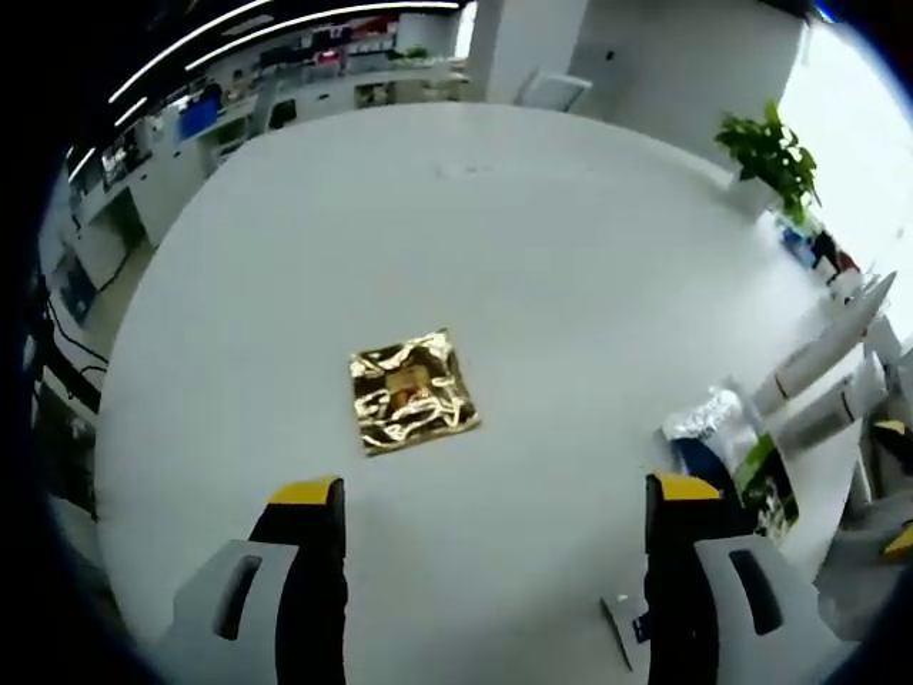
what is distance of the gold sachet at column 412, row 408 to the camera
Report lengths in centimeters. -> roughly 16.0 centimeters
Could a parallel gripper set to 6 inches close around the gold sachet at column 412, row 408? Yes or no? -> yes
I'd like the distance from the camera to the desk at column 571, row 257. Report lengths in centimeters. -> roughly 25.3 centimeters
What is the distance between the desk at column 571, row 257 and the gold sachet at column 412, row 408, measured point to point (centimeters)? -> roughly 18.8 centimeters
